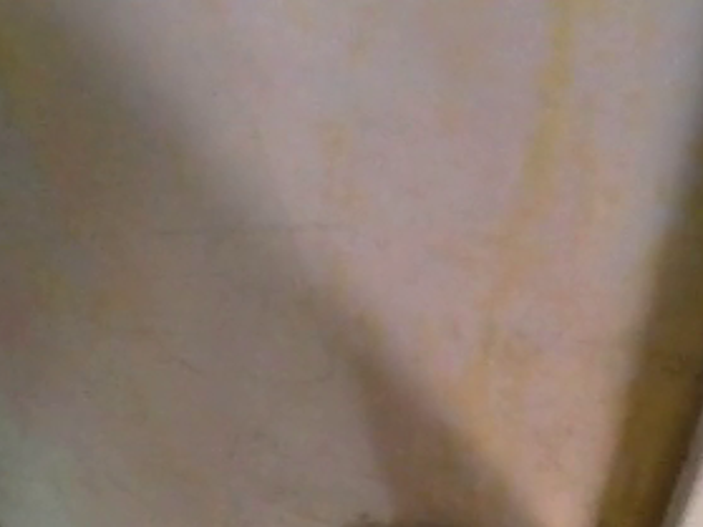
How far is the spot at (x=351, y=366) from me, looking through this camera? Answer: I'd say 6.7 centimeters.
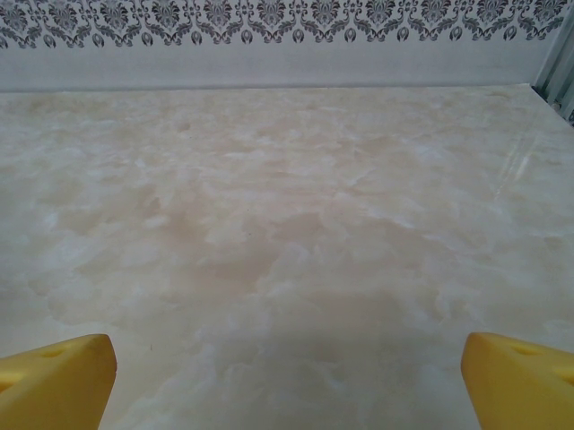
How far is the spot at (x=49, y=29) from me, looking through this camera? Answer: I'd say 40.9 centimeters.
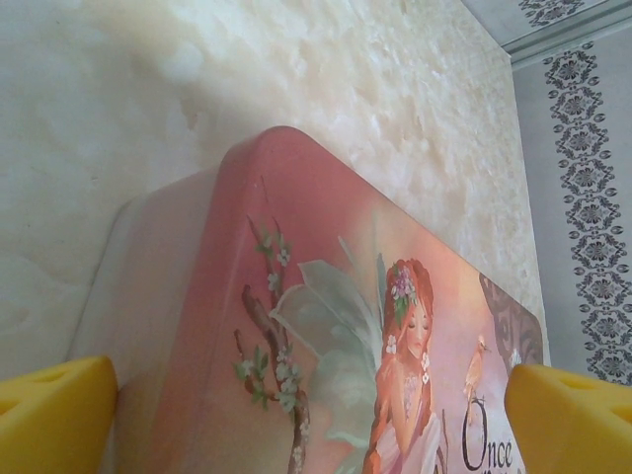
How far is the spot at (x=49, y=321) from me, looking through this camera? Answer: I'd say 12.6 centimeters.
